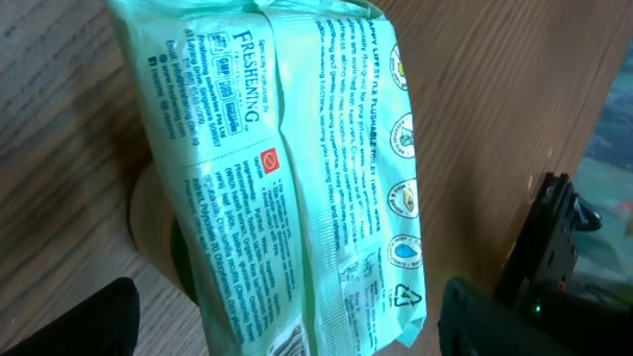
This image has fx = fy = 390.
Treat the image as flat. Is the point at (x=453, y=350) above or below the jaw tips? In the image, the point at (x=453, y=350) is below the jaw tips.
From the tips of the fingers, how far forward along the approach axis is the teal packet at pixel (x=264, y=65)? Still 11 millimeters.
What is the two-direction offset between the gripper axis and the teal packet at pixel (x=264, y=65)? It's 3 millimeters to the left and 54 millimeters up.
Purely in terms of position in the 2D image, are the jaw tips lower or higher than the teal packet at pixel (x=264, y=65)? The jaw tips are lower in the 2D image.
